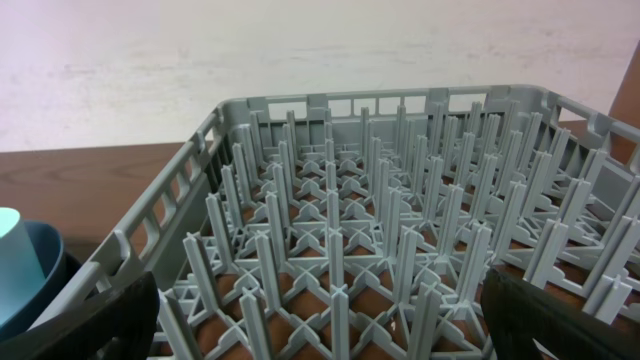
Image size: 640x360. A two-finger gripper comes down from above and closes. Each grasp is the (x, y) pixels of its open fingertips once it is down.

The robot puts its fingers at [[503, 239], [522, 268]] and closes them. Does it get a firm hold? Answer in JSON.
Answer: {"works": false, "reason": "misses"}

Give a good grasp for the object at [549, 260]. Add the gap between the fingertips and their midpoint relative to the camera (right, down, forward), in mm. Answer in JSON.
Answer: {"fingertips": [[511, 236], [584, 276]], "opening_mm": 53, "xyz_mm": [174, 59, 246]}

